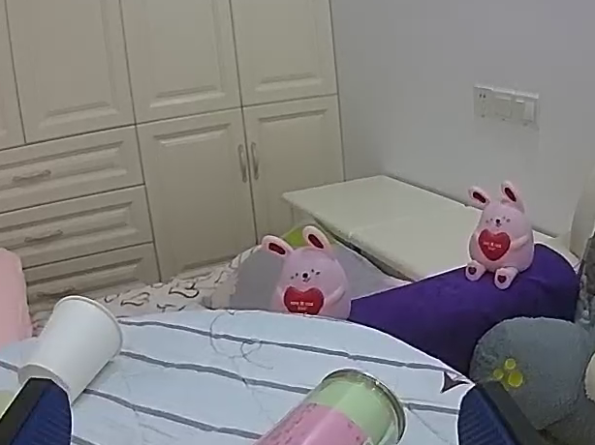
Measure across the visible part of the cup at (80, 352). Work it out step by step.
Physical size ≈ 5.9 cm
Edge pixels: (42, 330), (103, 365)
Size in pixels = √((103 - 42)² + (365 - 330)²) = 70 px
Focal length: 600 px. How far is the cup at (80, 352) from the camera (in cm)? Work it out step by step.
Distance = focal length · physical size / size in pixels = 600 · 5.9 / 70 = 50.6 cm
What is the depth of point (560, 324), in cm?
81.1
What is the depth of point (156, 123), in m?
2.060
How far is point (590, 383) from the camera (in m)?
0.716
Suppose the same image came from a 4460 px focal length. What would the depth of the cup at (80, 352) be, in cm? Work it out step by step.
Distance = focal length · physical size / size in pixels = 4460 · 5.9 / 70 = 375.9 cm
